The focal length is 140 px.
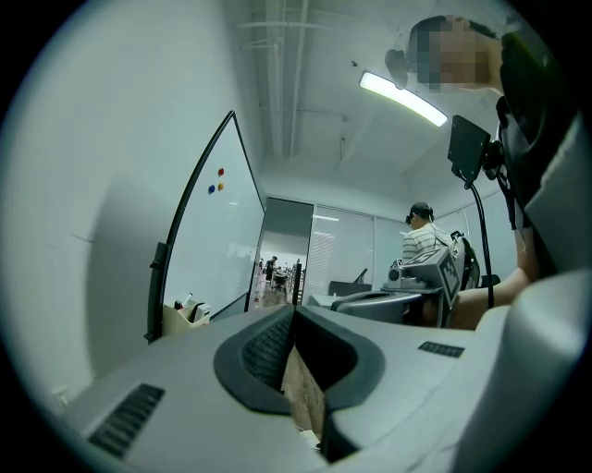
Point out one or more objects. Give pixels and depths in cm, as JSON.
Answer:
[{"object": "whiteboard", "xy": [208, 249], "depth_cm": 53.5}]

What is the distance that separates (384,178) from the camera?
2.636 meters

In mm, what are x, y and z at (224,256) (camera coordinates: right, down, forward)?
(-392, 123, 703)

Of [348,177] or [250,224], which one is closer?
[250,224]

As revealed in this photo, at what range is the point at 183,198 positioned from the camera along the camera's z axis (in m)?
0.344

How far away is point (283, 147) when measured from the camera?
8.363ft

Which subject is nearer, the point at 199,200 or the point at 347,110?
the point at 199,200

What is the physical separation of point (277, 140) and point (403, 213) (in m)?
2.870

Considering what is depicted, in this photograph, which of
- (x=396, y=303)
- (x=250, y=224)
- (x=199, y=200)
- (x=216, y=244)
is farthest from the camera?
(x=250, y=224)

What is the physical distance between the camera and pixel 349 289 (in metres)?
2.142

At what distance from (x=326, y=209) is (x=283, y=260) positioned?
1.219m

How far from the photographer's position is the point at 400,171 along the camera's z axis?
8.485 feet

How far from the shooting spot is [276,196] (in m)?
2.435

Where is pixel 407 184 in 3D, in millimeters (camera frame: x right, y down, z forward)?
(2574, -1155, 2657)

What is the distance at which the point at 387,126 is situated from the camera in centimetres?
175.9

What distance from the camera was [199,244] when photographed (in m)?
0.463

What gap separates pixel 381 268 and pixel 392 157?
7.326 feet

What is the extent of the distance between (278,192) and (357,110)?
6.264 feet
